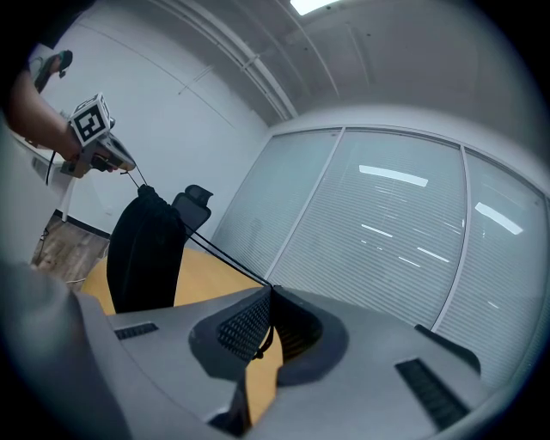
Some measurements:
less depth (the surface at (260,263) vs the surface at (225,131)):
surface at (260,263)
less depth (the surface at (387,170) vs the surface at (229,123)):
surface at (387,170)
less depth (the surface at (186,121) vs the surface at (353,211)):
surface at (353,211)
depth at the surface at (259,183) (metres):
1.474
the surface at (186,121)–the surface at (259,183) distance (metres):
1.214
